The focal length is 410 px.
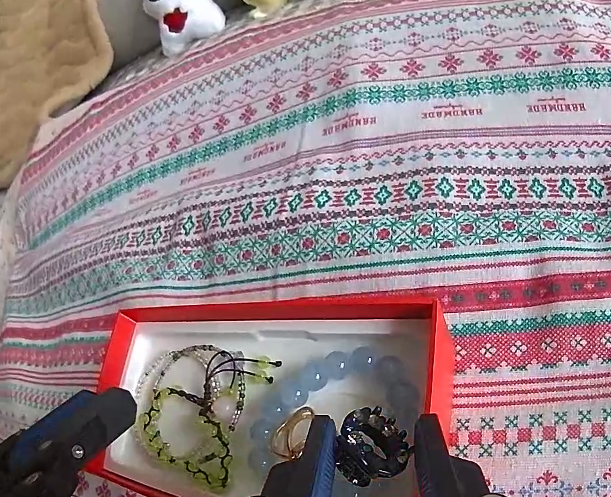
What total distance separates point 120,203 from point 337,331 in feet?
1.058

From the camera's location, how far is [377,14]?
0.315m

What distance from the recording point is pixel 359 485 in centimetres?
12.0

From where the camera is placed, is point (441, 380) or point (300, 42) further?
point (300, 42)

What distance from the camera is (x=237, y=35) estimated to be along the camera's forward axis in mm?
403

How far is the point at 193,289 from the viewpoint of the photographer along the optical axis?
0.274 metres

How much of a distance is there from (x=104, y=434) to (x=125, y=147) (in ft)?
1.189

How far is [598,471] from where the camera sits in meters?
0.119

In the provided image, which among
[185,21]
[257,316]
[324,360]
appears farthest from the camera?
[185,21]

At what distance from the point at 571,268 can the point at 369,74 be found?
0.204 meters

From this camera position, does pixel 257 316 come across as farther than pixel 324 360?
Yes

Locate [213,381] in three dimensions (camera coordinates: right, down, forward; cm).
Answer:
(-4.5, 6.2, 18.7)

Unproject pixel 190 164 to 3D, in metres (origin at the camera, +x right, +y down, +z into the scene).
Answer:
(-0.107, -0.079, 0.366)

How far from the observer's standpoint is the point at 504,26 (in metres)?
0.261

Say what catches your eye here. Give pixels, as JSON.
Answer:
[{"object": "black ring", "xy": [373, 448]}]

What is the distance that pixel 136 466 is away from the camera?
0.180 meters

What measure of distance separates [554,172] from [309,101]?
18.9cm

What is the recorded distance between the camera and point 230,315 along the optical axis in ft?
0.633
